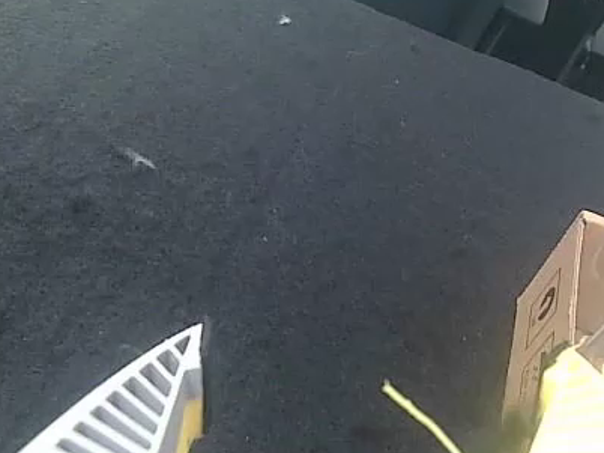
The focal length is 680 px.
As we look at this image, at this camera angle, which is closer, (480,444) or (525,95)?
(480,444)

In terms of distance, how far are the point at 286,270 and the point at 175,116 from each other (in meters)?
0.094

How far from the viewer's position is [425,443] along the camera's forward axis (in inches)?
8.86

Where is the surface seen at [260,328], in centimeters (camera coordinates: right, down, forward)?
(-1.5, 3.6, 23.9)

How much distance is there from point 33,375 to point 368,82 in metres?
0.234

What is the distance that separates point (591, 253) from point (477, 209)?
8.2cm

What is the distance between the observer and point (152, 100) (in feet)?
1.010

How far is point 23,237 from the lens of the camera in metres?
0.238

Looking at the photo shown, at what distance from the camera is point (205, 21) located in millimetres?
364

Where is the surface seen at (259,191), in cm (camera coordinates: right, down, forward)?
(-1.8, -1.4, 28.5)

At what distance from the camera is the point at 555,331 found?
8.62 inches

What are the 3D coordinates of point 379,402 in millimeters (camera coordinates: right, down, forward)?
(26, 60, 231)

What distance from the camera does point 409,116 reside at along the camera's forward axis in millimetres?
355

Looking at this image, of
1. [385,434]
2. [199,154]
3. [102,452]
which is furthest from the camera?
[199,154]

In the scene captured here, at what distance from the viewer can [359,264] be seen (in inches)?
10.73

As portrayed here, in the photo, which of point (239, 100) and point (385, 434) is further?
point (239, 100)

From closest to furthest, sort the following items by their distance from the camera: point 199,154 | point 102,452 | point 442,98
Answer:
point 102,452 → point 199,154 → point 442,98

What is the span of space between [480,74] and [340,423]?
0.838 feet

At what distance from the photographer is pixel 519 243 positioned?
1.011 feet

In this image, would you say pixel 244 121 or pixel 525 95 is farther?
pixel 525 95

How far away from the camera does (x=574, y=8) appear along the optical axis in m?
1.617

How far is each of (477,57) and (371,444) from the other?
0.276m

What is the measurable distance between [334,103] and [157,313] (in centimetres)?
16.0
